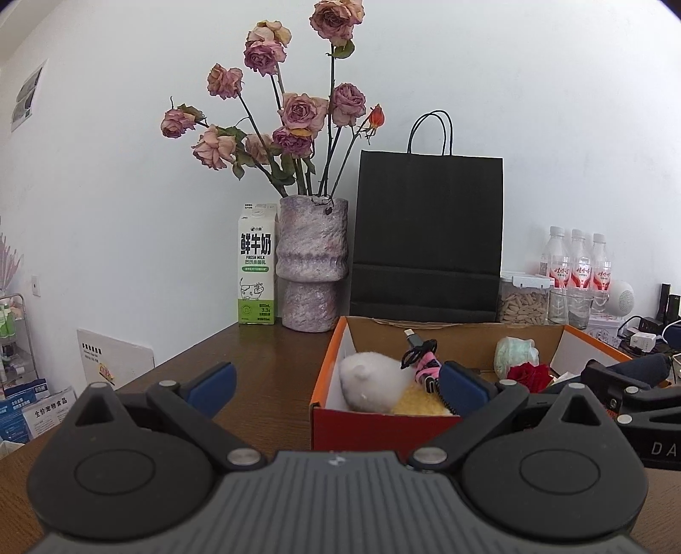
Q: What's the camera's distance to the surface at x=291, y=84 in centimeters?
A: 62.1 cm.
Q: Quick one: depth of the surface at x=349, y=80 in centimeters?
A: 59.8 cm.
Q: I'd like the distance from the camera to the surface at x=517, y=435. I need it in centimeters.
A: 6.0 cm.
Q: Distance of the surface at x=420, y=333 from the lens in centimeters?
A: 39.9 cm.
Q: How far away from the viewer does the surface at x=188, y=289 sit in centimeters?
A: 73.9 cm.
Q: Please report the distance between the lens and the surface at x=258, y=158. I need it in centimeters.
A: 56.5 cm.
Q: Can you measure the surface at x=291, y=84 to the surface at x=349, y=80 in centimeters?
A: 13.5 cm.
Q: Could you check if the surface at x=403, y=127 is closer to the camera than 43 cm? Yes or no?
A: No.
